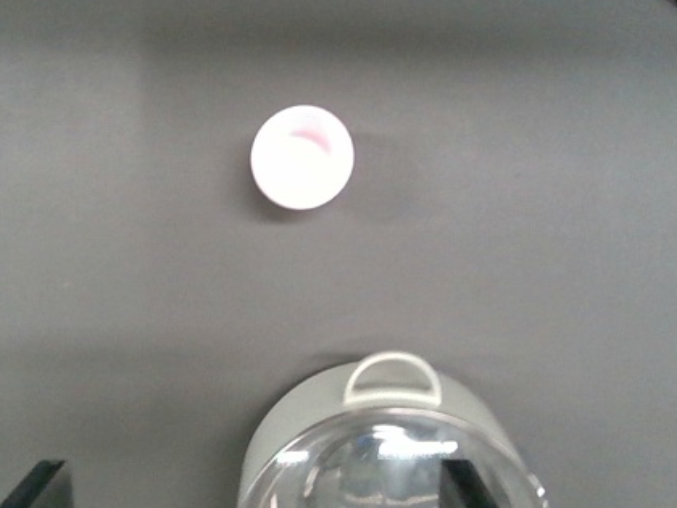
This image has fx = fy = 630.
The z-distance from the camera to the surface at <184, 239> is 22.1 in.
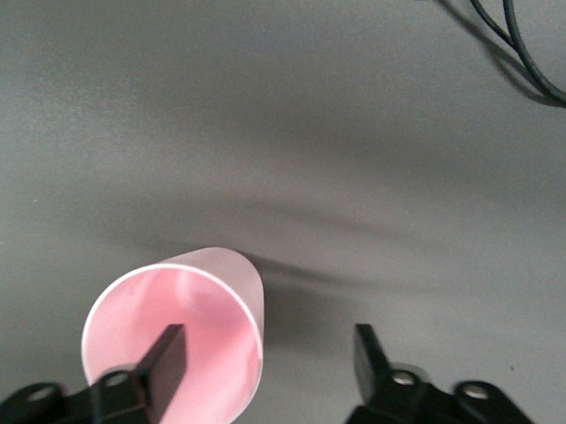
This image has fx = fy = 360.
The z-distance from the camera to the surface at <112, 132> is 8.9 in.
